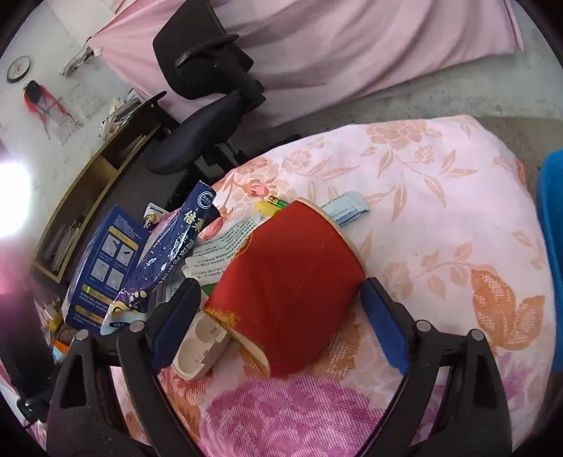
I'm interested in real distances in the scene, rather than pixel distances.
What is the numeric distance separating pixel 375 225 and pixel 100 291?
322 mm

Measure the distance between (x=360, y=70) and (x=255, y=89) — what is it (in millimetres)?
442

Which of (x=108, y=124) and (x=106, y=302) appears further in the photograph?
(x=108, y=124)

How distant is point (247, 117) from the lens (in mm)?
963

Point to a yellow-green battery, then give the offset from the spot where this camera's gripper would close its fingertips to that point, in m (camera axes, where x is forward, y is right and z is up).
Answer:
[273, 204], offset (0.072, -0.005, 0.055)

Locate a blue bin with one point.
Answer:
(552, 246)

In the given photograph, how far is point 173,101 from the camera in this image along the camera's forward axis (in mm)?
882

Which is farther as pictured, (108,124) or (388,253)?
(108,124)

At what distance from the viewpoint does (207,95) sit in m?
0.862

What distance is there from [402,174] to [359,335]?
4.93 inches

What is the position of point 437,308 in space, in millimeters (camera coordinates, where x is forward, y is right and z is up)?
(82, 82, -43)

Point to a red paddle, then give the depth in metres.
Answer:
(292, 281), 0.094 metres

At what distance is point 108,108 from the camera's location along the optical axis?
90.3 centimetres

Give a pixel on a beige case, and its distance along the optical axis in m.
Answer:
(201, 348), 0.112 m

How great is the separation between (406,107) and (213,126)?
0.860 m

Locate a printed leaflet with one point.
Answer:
(218,253)

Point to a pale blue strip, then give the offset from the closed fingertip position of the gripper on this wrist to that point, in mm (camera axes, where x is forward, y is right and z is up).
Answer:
(347, 209), offset (30, 52, 47)

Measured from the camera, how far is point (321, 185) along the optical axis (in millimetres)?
190

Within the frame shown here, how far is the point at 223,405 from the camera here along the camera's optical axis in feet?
0.301

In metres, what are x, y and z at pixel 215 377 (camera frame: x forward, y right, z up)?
(0.108, -0.039, -0.097)

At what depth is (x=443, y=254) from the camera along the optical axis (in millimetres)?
98

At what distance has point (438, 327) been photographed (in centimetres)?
7.5

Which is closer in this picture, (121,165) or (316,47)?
(316,47)
